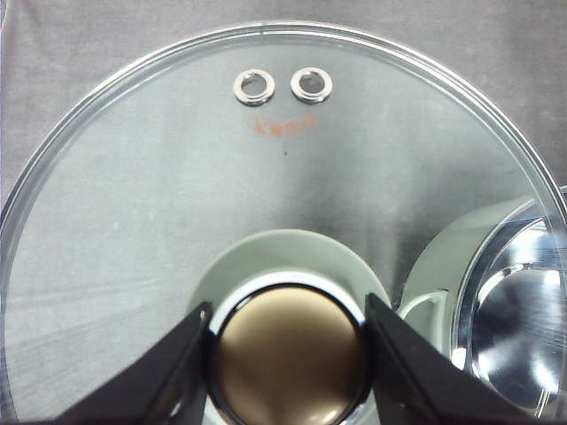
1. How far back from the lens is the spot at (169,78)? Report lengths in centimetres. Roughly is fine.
45 cm
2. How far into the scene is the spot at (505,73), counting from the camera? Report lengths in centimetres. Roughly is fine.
46 cm
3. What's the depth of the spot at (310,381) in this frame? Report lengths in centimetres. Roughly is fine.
9 cm
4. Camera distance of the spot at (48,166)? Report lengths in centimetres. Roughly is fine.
17 cm
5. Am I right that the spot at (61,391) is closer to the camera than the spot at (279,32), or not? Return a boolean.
false
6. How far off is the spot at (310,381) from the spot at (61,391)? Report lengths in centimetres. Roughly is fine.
39 cm
